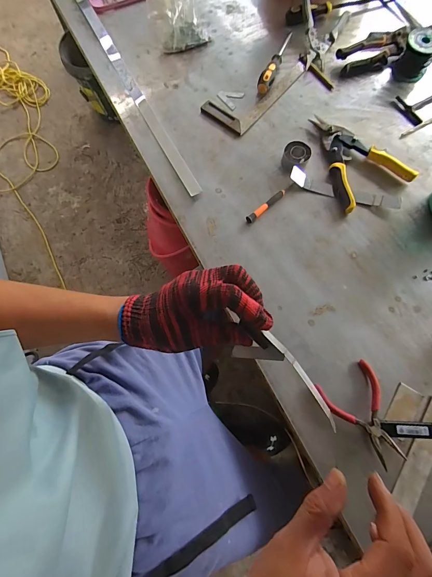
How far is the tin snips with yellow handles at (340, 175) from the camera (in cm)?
62.6
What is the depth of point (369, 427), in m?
0.479
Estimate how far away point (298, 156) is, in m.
0.613
